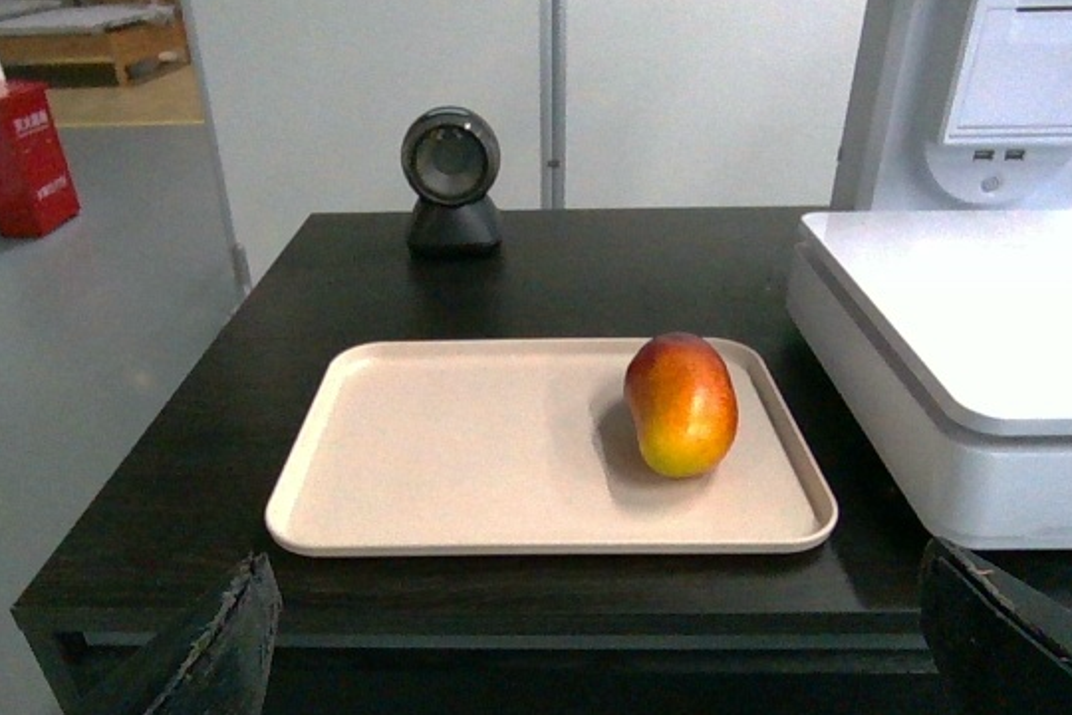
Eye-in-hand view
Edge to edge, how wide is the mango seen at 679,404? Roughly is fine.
I'd say 6 centimetres.
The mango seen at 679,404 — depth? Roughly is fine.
About 44 centimetres from the camera.
